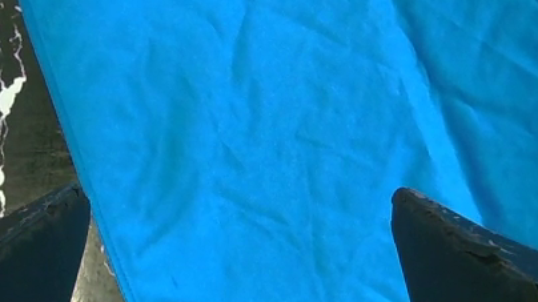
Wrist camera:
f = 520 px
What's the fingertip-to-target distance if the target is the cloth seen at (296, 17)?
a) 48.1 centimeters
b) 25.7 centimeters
b

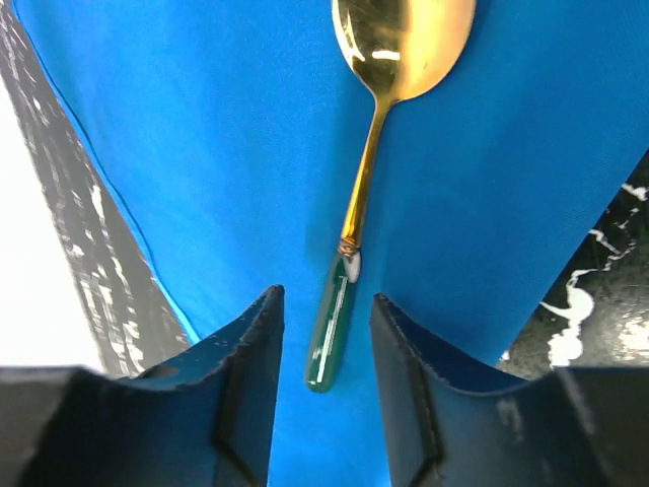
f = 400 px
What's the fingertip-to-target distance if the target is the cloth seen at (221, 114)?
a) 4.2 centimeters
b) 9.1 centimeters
b

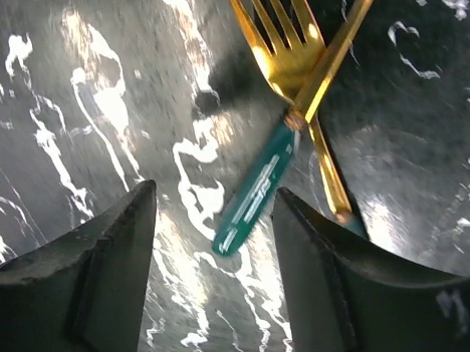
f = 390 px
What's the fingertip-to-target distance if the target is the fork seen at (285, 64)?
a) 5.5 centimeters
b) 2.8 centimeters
a

